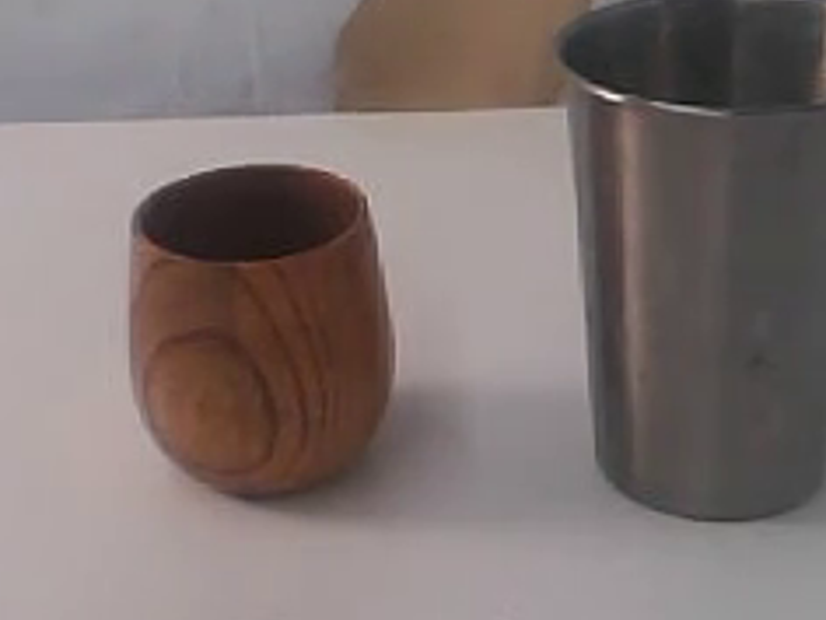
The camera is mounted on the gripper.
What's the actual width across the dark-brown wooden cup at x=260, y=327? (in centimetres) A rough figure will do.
That'd be about 7cm.
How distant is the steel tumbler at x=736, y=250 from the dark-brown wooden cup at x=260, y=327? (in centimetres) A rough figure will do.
Somewhere around 12cm.
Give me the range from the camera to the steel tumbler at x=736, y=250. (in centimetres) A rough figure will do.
Roughly 41cm from the viewpoint.
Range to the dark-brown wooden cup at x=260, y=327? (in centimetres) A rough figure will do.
Estimated at 44cm.
